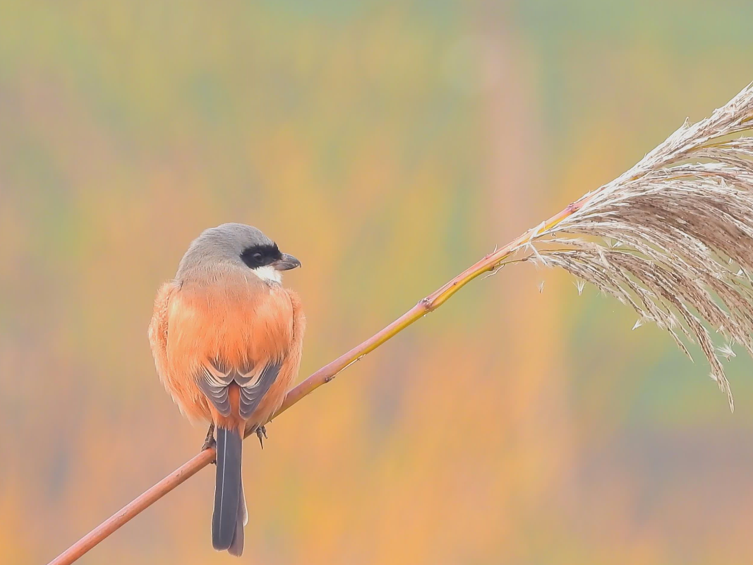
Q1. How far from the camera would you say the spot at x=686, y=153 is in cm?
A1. 61.7 cm

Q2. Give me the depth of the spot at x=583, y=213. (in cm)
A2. 61.9 cm

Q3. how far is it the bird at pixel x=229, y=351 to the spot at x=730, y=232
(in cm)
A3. 31.4 cm

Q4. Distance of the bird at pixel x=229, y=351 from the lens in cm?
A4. 75.8 cm

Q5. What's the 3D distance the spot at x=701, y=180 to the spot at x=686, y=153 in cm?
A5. 1.6 cm

